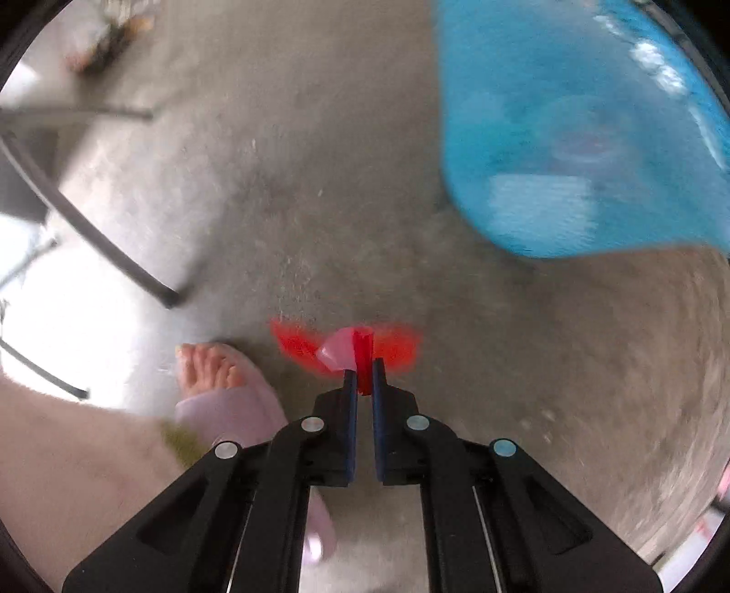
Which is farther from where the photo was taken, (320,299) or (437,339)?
(320,299)

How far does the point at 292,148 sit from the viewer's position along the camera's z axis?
0.306 m

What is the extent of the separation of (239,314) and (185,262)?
0.374 feet

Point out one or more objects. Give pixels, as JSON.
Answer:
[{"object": "red wrapper", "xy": [360, 346]}]

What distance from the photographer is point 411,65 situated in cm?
29.4

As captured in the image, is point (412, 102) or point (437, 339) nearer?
point (437, 339)

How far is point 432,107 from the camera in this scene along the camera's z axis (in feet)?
0.935

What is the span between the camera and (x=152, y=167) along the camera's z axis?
0.344 m

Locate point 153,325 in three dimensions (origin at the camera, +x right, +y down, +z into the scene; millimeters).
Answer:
(-294, 33, 314)

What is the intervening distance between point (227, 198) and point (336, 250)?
16.6 cm

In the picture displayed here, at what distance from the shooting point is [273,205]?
305 millimetres

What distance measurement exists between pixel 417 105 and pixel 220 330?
374mm

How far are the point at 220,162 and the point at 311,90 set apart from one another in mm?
165

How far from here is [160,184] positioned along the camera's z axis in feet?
1.105

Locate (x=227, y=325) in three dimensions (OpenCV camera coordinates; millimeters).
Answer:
(-160, 28, 306)

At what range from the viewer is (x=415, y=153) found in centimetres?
28.5

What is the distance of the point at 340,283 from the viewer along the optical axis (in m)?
0.293
